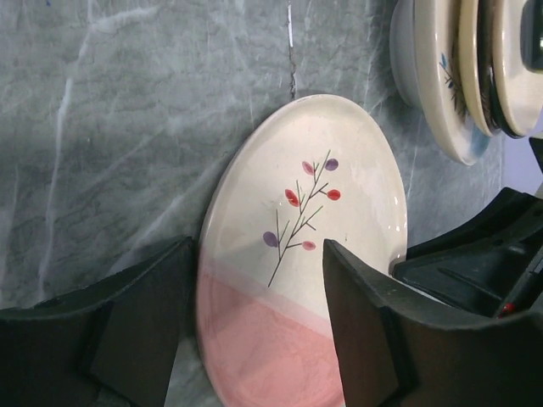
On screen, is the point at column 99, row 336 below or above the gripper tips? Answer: below
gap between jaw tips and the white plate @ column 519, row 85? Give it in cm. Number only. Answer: 29
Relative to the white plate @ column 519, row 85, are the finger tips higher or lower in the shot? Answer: lower
